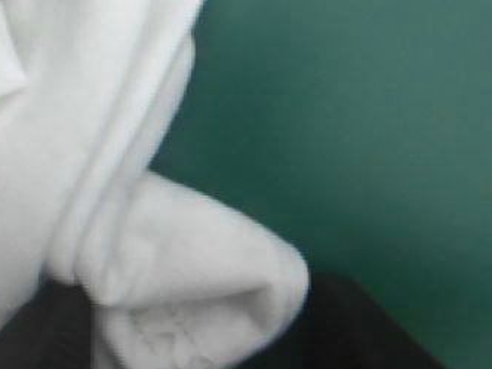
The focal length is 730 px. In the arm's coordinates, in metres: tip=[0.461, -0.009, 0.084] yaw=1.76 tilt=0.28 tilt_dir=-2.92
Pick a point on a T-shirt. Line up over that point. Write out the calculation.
T-shirt: pixel (196, 301)
Where the gripper would land: (201, 324)
Error right in the picture ≈ -0.001 m
Error up in the picture ≈ 0.005 m
Picture right, in the arm's axes = (cos(yaw), sin(yaw)) = (cos(1.76), sin(1.76)) = (-0.188, 0.982)
Picture up, in the arm's axes = (-sin(yaw), cos(yaw)) = (-0.982, -0.188)
Move = error right * picture right + error up * picture up = -0.001 * (-0.188, 0.982) + 0.005 * (-0.982, -0.188) = (-0.005, -0.002) m
New position = tip + move = (0.461, -0.009) + (-0.005, -0.002) = (0.456, -0.011) m
Length of the move = sqrt((-0.005)^2 + (-0.002)^2) = 0.005 m
Lined up to begin with (within 0.02 m)? 0.005 < 0.02, so yes
